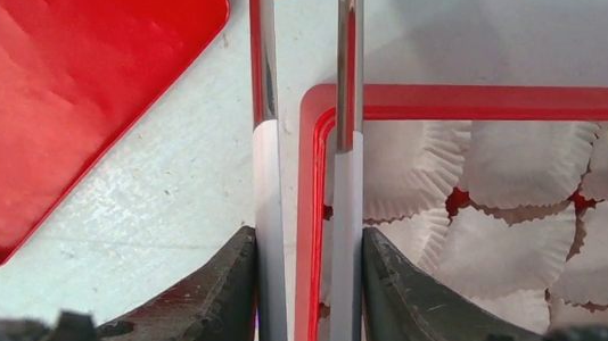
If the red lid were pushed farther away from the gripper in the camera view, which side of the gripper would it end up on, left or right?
left
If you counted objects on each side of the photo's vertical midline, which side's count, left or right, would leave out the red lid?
right
